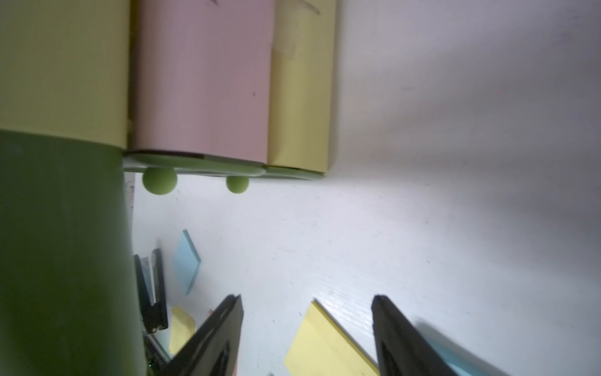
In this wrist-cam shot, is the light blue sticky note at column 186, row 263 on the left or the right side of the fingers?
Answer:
left
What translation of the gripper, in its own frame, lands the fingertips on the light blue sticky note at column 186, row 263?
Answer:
left: 0.208 m, then down: 0.193 m, then forward: 0.215 m
